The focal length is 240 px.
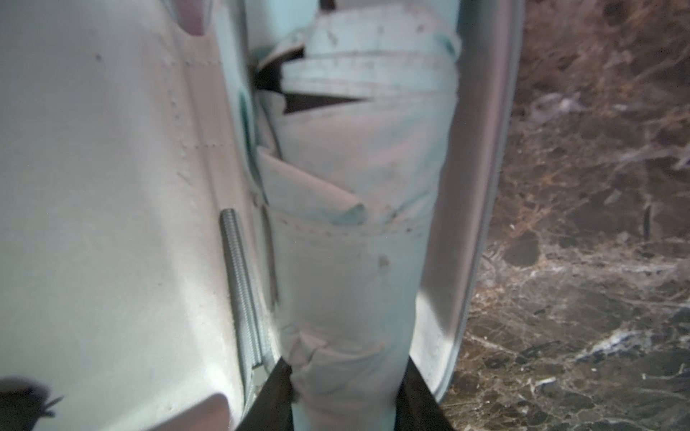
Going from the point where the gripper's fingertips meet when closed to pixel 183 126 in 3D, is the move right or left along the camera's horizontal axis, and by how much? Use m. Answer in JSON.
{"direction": "left", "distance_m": 0.051}

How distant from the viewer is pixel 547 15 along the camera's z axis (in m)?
0.078

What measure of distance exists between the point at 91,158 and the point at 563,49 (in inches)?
6.16

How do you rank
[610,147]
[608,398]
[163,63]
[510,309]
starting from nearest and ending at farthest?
[163,63] → [610,147] → [510,309] → [608,398]

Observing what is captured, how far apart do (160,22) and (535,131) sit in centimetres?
12.8

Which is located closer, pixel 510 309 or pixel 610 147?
pixel 610 147

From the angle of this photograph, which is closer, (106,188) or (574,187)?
(106,188)

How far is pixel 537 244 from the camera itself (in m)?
0.109

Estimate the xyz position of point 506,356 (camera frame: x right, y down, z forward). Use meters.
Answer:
(0.093, 0.071, 0.136)

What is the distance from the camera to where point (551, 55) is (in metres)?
0.082

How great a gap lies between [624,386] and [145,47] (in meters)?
0.274

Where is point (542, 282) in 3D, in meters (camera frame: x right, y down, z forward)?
(0.097, 0.028, 0.117)

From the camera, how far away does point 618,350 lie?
0.132 m

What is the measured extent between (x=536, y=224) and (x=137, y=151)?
15.4 centimetres

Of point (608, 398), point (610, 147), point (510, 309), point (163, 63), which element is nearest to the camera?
point (163, 63)

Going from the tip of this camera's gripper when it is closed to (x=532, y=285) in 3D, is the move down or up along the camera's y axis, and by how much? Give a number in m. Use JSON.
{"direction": "up", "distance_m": 0.022}

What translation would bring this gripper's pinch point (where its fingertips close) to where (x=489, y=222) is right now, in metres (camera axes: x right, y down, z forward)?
(0.063, -0.050, 0.009)

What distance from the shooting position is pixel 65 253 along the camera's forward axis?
0.079 meters

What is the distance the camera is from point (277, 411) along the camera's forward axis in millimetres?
63

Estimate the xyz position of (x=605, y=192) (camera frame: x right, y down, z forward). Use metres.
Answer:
(0.108, -0.011, 0.099)

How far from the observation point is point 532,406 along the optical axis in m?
0.153

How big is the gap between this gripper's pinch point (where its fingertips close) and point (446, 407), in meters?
0.109

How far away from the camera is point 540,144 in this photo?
9.2 centimetres

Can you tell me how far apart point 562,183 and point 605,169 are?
16 millimetres

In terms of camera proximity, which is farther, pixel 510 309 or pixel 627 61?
pixel 510 309

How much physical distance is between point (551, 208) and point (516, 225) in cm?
1.4

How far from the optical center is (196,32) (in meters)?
0.069
